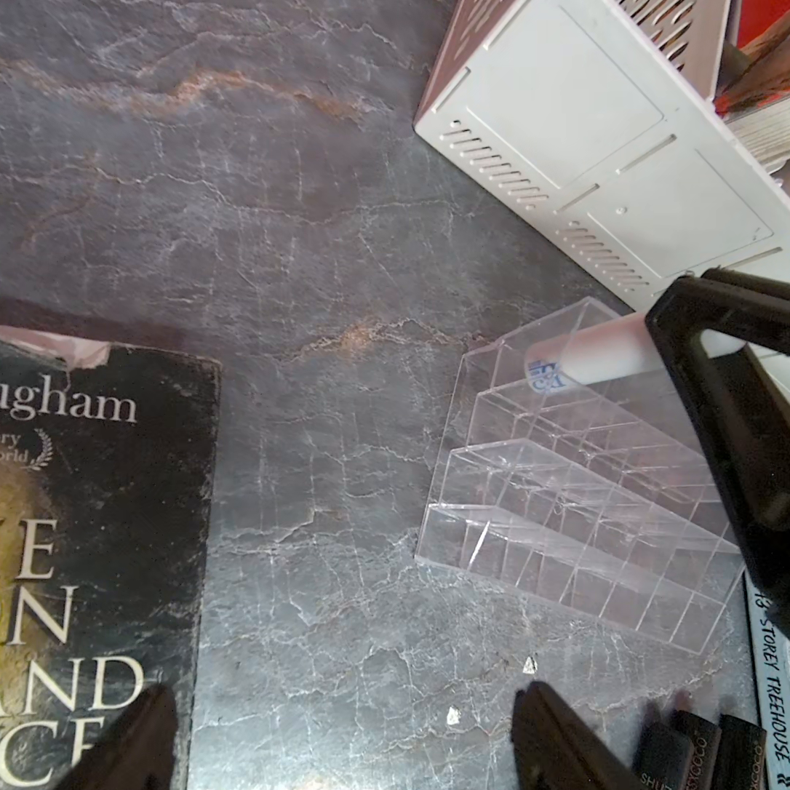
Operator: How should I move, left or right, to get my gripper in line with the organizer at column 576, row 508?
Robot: Right, that's it.
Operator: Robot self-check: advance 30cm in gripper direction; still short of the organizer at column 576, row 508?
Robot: Nope
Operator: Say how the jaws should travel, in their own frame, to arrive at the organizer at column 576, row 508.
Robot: Go 12.1cm to the right, 6.2cm down and 14.9cm forward.
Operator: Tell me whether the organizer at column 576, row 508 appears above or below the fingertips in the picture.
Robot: In the picture, the organizer at column 576, row 508 is above the fingertips.
